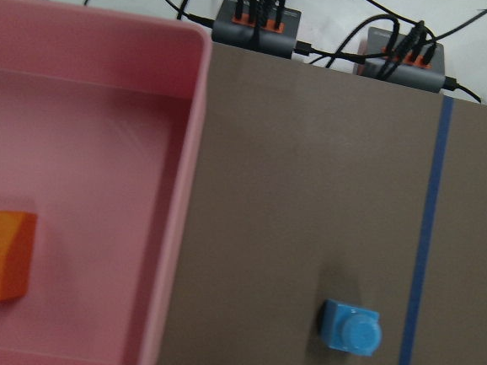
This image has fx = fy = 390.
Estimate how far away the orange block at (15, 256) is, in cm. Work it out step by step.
Real size ≈ 6.3 cm
Opposite edges: (15, 212), (15, 297)
Size in pixels = 297 - 212 = 85 px
Depth = focal length * real size / size in pixels = 390 * 6.3 / 85 = 28.9 cm
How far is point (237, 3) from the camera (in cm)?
42.9
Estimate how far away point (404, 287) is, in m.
0.325
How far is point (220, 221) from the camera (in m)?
0.321
